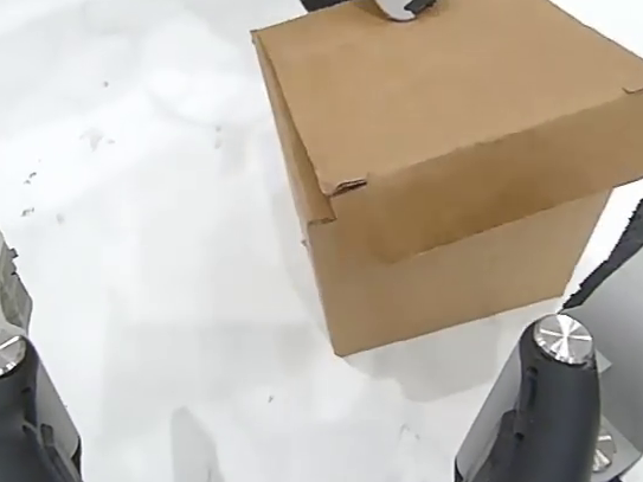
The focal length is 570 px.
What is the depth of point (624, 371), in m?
0.07
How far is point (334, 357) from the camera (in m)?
0.19
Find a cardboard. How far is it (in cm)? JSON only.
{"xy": [456, 148], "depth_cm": 12.0}
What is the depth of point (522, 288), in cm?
17.7
